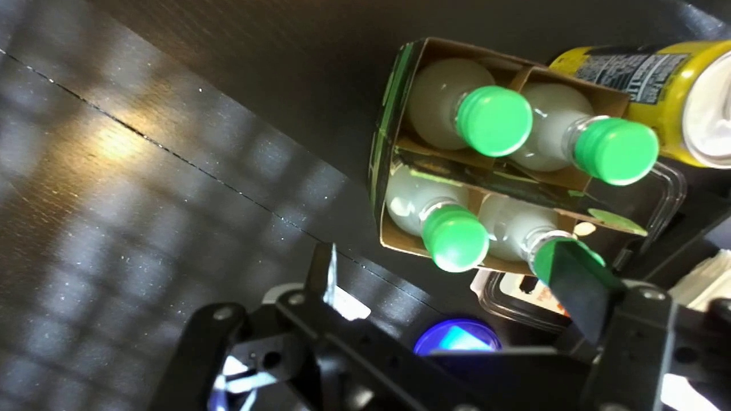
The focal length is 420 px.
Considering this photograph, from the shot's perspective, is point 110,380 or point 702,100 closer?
point 702,100

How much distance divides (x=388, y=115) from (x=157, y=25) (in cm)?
17.6

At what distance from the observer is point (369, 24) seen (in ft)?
0.983

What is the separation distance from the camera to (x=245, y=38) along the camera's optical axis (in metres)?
0.298

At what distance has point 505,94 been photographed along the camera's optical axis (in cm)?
16.0

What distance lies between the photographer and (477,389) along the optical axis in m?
0.079

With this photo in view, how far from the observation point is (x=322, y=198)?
34.3 cm

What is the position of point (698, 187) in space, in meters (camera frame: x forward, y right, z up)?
(0.353, 0.277, 0.017)

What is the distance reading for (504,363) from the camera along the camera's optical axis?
0.302 ft

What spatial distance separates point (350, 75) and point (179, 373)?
262mm

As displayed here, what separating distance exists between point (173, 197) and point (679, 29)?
408 millimetres

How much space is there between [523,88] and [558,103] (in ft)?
0.064

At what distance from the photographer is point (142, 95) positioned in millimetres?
308

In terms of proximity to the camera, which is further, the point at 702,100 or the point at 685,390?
the point at 685,390

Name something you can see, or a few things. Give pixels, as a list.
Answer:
- clear lidded container [531, 297]
- near-side glass bottle [456, 238]

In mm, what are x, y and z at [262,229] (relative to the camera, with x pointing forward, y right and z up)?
(350, -88, -18)

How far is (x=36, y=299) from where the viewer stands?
14.21 inches

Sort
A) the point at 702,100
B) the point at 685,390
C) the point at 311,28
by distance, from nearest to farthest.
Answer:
the point at 702,100 < the point at 311,28 < the point at 685,390
